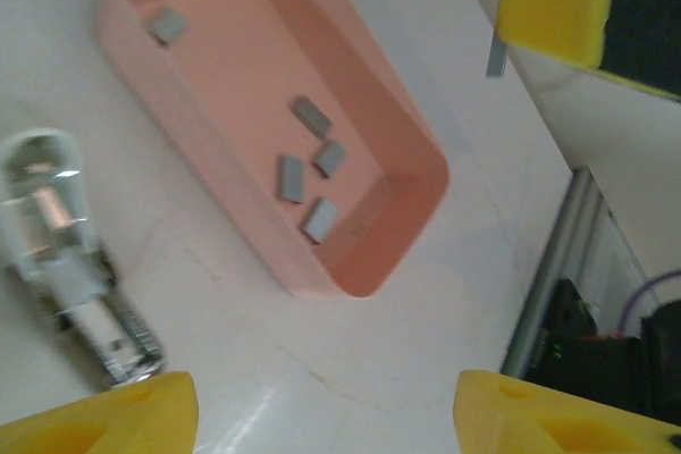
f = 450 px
[request] For alignment with the pink tray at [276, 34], what lateral step should the arm take in meters?
[reply] Left by 0.029 metres
[request] Depth of the pink tray from the viewer in meters?
[reply] Approx. 0.268 metres
[request] Need the vertical delta between the gripper's pointing axis and the pink tray in end-effector coordinates. Use meters.
[reply] Up by 0.061 metres
